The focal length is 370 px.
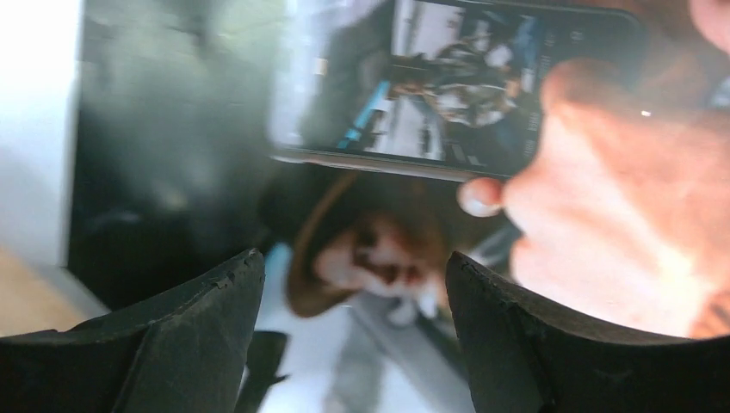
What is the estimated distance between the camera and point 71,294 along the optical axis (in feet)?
0.369

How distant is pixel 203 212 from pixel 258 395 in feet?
0.273

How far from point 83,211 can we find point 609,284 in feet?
0.641

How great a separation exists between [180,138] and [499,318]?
0.359 feet

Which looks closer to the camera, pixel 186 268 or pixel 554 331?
pixel 554 331

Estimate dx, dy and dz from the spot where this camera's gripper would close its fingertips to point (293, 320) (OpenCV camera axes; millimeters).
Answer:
(-25, 29, 7)

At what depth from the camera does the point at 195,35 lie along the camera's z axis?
0.115 metres

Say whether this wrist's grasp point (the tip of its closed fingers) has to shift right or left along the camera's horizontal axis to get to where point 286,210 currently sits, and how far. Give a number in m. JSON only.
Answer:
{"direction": "left", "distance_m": 0.026}

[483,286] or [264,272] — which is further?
[264,272]

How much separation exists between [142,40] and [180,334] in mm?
86

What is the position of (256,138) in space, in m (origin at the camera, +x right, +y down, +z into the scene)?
(-0.036, -0.026, 0.134)

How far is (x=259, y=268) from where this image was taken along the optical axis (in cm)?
14.1

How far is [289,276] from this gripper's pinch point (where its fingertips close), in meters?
0.027

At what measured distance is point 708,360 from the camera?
41 mm

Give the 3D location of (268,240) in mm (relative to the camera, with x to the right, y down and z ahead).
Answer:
(-35, 12, 144)

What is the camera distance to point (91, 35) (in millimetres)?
102

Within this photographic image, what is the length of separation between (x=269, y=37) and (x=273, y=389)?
14.0cm

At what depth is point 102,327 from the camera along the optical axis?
69mm

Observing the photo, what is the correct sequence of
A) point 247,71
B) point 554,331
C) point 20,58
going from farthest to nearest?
point 247,71
point 20,58
point 554,331

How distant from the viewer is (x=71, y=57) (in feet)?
0.329

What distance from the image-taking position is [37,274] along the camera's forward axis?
107 millimetres

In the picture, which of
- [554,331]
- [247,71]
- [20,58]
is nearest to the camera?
[554,331]

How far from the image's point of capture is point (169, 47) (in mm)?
113

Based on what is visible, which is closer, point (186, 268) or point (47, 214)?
point (47, 214)

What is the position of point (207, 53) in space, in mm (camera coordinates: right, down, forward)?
(-49, -50, 119)

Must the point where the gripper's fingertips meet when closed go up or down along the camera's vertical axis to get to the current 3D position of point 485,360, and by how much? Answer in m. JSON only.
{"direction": "down", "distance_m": 0.023}
